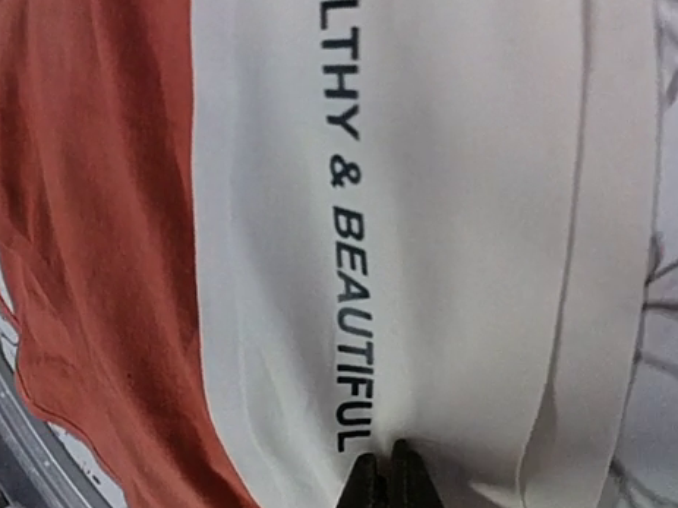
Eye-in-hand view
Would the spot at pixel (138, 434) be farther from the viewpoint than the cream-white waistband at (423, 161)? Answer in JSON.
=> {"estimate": true}
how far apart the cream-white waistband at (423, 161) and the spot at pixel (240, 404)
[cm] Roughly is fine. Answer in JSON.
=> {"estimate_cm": 7}
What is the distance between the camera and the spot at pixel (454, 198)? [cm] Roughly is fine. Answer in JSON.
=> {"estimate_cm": 7}
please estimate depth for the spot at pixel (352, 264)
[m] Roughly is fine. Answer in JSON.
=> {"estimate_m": 0.09}
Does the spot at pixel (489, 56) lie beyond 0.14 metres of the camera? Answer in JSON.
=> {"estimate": false}
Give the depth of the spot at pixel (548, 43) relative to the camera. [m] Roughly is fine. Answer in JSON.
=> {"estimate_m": 0.06}
